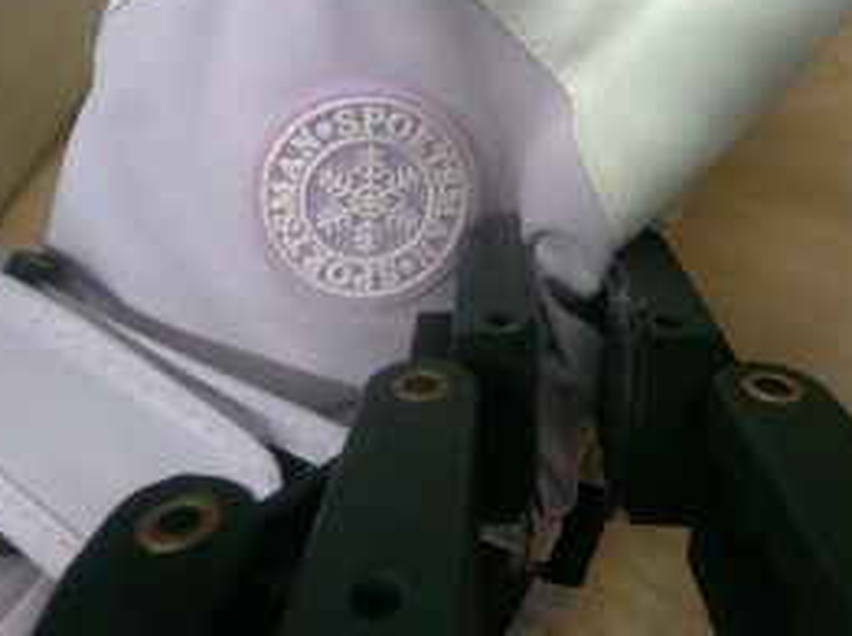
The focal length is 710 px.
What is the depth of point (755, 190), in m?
0.175
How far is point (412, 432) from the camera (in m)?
0.063
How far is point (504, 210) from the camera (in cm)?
9.7
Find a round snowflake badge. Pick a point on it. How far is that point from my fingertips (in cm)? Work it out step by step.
Where the fingertips would meet: pixel (541, 285), depth ≈ 11.2 cm
Round snowflake badge: pixel (360, 200), depth ≈ 9.3 cm
Ahead = object depth - fingertip depth = 9.3 - 11.2 = -1.9 cm
Right of the fingertips ≈ -2.5 cm
Down from the fingertips ≈ -1.2 cm
Distance = √(ahead² + right² + down²) = √((-1.9)² + (-2.5)² + (-1.2)²) = 3.4 cm
